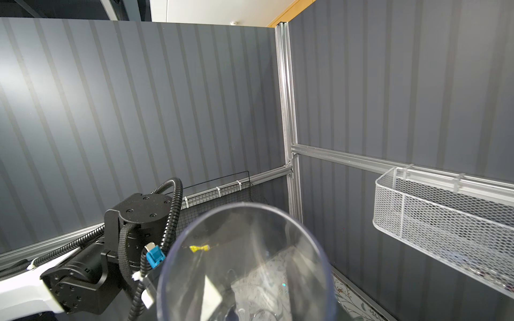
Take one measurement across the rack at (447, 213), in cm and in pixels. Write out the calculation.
Real span ≈ 16.8 cm
Edge pixels: (440, 261), (458, 174)
Span in pixels = sqrt((458 - 440)^2 + (261 - 174)^2) = 89 px
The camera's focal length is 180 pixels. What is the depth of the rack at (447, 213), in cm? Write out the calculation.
Distance from the camera = focal length * real span / span in pixels = 180 * 16.8 / 89 = 34.0 cm
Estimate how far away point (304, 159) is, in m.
0.80
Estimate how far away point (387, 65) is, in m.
0.45
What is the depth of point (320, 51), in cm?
61.1
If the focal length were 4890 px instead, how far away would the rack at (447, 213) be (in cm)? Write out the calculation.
Distance from the camera = focal length * real span / span in pixels = 4890 * 16.8 / 89 = 923.1 cm
